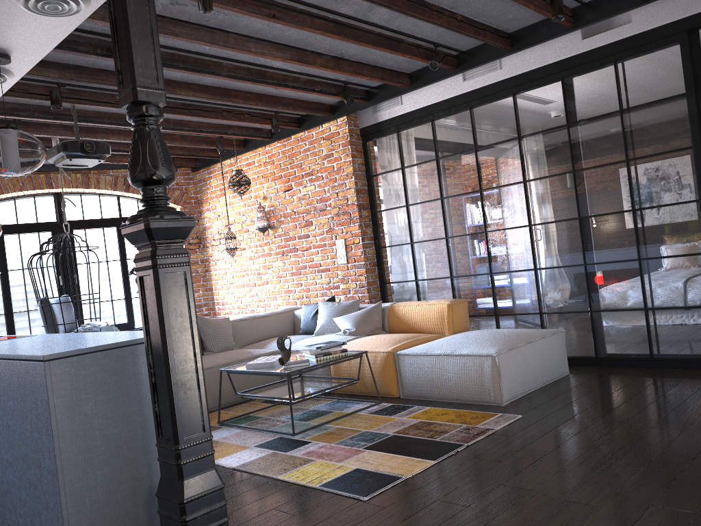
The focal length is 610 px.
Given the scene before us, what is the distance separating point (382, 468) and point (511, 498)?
2.38ft

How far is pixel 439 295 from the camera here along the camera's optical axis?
19.2 ft

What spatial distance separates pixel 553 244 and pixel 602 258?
418 millimetres

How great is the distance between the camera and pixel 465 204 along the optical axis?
18.3ft

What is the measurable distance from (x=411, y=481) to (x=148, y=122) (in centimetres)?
192

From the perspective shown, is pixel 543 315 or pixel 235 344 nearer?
pixel 543 315

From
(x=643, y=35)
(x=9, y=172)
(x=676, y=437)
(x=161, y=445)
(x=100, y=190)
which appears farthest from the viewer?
(x=100, y=190)

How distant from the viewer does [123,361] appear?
2325 millimetres

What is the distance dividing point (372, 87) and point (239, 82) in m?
1.32

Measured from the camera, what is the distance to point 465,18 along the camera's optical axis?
14.4ft

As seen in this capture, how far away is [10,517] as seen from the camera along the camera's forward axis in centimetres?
254

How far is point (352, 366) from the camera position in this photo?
4819 mm

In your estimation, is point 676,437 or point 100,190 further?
point 100,190

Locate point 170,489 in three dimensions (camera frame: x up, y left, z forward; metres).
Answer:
(-0.78, 0.63, 2.13)

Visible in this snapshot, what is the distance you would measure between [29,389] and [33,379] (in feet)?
0.23

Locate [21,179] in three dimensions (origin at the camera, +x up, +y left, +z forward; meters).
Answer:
(1.04, 3.93, 7.25)

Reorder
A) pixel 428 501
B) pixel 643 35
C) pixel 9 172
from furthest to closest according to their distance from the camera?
pixel 643 35 > pixel 9 172 > pixel 428 501

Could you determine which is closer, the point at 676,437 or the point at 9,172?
the point at 676,437

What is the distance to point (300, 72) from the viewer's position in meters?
5.18

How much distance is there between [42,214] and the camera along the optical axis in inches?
1630

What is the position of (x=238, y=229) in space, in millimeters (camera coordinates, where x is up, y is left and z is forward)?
(478, 1415, 7672)

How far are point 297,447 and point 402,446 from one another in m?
0.64

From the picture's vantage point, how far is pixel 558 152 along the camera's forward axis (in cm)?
492
